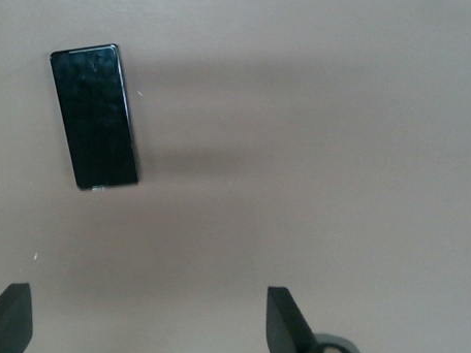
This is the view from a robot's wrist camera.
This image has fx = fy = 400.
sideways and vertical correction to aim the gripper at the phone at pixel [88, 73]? In the plane perpendicular to the gripper's axis, the tool must move to align with the phone by 8.3 centimeters to the left and 11.0 centimeters up.
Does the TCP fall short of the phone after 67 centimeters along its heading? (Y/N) N
